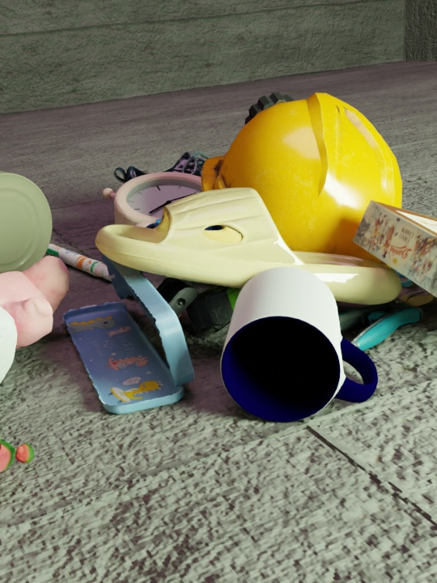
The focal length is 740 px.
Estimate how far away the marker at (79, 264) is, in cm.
85.2
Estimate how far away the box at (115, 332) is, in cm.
61.3
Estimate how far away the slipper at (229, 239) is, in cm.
61.7
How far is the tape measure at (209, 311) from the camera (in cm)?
64.6
